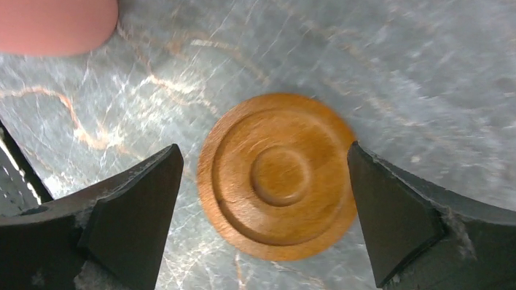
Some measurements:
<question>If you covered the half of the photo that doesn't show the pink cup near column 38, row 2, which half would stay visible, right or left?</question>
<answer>left</answer>
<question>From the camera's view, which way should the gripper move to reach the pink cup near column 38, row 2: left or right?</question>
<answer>left</answer>
